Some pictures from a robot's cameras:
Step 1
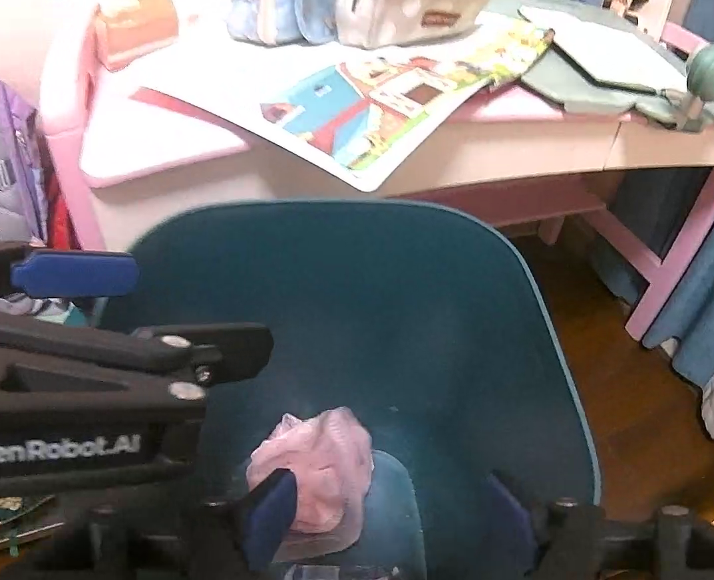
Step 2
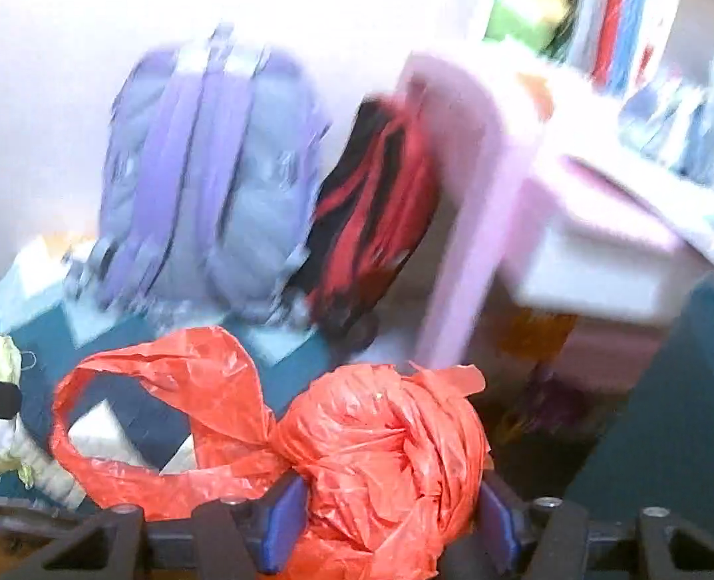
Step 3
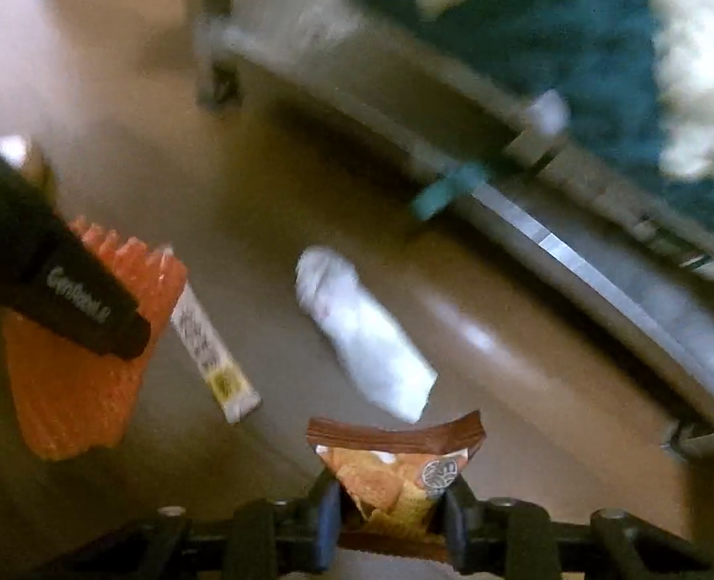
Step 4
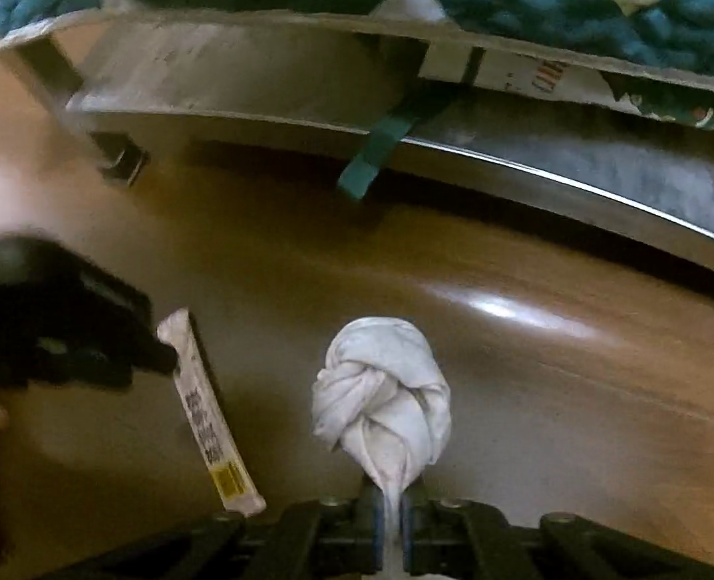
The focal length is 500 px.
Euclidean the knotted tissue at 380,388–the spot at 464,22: 5.2 inches.
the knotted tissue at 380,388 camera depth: 5.0 inches.
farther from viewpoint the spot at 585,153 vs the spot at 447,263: The spot at 447,263.
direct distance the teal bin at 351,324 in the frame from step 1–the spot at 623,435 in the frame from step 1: 37.6 inches.
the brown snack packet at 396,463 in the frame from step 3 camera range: 5.0 inches.
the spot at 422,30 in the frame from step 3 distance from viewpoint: 9.7 inches.
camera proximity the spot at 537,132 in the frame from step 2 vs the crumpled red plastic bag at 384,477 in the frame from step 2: The crumpled red plastic bag at 384,477 in the frame from step 2.
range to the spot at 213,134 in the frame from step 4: 12.2 inches.
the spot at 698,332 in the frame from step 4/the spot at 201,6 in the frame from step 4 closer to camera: The spot at 201,6 in the frame from step 4.
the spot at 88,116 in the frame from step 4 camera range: 12.9 inches.
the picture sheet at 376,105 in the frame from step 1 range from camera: 14.1 inches.
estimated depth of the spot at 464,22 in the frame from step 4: 6.2 inches.
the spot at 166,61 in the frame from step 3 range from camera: 20.3 inches.
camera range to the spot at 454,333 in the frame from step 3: 16.3 inches.
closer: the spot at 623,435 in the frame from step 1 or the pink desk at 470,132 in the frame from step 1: The pink desk at 470,132 in the frame from step 1.
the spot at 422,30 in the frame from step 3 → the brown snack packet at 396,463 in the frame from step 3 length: 9.0 inches.
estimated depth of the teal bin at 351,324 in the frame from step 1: 14.3 inches.
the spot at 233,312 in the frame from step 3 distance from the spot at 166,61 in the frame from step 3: 13.4 inches.
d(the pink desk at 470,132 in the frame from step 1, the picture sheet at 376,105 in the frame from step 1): 5.1 inches.
